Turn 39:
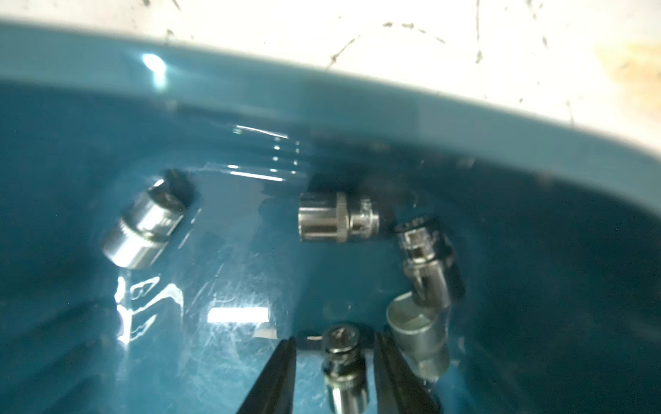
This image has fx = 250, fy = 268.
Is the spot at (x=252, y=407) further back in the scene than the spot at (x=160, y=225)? Nope.
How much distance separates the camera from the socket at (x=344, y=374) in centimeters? Approximately 9.3 cm.
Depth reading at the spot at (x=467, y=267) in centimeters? Approximately 9.2 cm.
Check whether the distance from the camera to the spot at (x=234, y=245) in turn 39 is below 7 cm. Nope.
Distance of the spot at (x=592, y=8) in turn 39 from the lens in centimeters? Approximately 8.5 cm.
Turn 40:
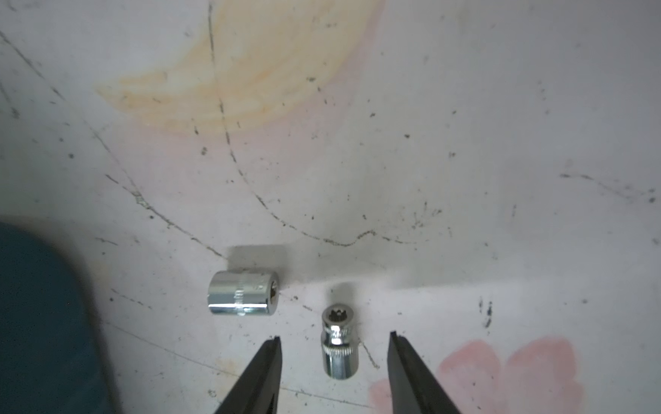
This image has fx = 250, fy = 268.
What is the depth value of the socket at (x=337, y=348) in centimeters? Approximately 10.9 cm.
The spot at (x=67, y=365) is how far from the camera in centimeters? Approximately 11.3 cm.
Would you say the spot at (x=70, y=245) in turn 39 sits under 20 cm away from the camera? Yep.
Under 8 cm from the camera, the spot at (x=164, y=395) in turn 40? Nope.
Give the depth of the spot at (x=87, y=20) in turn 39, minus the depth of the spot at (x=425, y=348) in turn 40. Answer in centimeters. -3.8 cm.
